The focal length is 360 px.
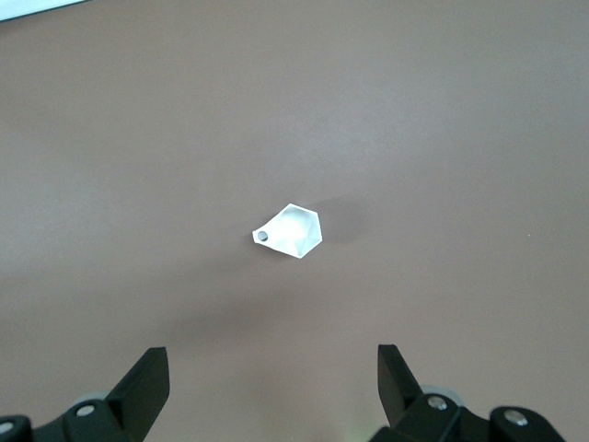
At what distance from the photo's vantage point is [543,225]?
0.638 m

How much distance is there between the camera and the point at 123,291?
667mm

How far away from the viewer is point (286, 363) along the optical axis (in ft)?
2.221

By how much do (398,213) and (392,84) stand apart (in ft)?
0.743

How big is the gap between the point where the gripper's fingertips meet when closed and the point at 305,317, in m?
0.517

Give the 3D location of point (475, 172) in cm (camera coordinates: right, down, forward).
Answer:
(31.8, -8.9, 63.2)

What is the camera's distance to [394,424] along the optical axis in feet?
0.288

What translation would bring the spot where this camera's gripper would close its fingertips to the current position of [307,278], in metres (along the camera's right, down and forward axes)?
(0.031, 0.044, 0.496)

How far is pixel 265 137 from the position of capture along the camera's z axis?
63.4 cm

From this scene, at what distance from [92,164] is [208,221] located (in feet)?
0.773

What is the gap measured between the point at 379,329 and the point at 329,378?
13.6cm

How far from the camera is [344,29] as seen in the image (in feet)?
2.007

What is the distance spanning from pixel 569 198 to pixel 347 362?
19.72 inches

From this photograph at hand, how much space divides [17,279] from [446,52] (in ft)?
2.910

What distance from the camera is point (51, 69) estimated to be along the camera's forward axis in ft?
2.064

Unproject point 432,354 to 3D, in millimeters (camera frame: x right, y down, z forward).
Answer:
(255, 248, 667)

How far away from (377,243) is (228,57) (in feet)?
1.388

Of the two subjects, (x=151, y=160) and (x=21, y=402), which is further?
(x=21, y=402)

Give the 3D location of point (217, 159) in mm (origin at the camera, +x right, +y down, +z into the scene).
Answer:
(-142, -113, 640)

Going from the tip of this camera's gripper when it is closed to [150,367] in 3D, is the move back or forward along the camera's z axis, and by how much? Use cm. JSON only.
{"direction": "back", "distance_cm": 3.1}

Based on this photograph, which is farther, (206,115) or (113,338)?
(113,338)

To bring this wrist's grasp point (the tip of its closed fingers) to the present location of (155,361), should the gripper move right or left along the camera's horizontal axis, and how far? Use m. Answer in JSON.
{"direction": "left", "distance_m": 0.044}

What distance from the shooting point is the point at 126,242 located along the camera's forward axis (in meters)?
0.658

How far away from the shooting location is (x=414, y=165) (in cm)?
63.3
